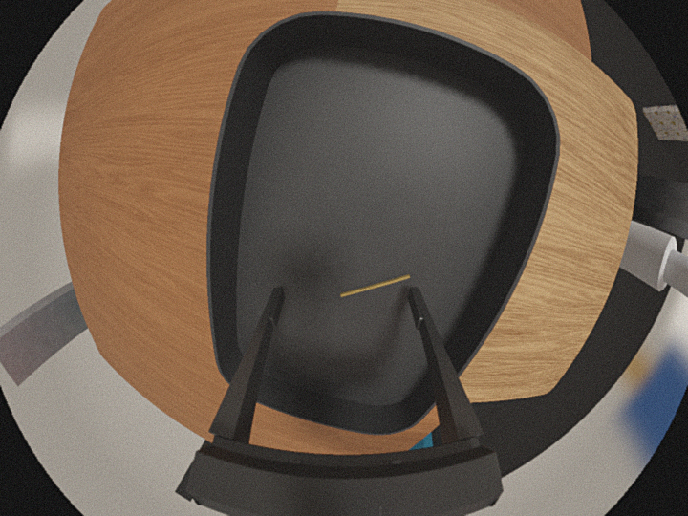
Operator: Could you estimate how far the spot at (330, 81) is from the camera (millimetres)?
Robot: I'd estimate 120 millimetres.
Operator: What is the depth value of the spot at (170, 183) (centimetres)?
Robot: The camera is 16.4 centimetres from the spot at (170, 183).
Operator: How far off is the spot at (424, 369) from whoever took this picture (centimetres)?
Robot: Roughly 18.7 centimetres from the viewpoint.
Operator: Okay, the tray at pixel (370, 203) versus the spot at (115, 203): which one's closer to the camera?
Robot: The nearer one is the tray at pixel (370, 203).
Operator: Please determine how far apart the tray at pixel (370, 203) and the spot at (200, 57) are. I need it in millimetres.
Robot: Approximately 209 millimetres.
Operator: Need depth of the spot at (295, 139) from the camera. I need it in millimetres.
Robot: Around 137 millimetres.
